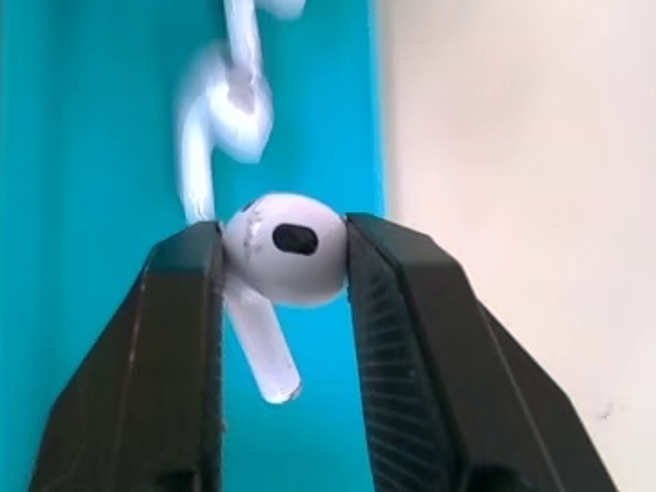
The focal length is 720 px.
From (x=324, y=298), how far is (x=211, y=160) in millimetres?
100

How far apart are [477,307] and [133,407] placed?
34mm

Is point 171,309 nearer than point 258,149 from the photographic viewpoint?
Yes

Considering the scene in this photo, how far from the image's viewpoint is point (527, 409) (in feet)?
0.220

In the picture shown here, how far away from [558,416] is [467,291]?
0.015 meters

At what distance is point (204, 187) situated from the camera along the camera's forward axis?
0.605ft

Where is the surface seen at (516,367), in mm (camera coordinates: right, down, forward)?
(17, 11, 70)

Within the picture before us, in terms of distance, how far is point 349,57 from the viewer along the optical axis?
20.0 cm

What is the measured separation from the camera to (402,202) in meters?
0.201

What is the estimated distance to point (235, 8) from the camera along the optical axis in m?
0.188

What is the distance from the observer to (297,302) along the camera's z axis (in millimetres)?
101

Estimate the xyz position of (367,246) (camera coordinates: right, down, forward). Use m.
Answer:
(0.005, 0.000, 0.088)

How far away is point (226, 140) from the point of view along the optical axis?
0.189 meters

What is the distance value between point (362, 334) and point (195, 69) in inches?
4.85

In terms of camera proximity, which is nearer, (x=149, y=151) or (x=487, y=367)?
(x=487, y=367)

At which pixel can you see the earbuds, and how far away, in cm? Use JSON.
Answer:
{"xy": [295, 262], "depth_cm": 9.7}

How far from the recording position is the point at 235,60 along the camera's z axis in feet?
0.625
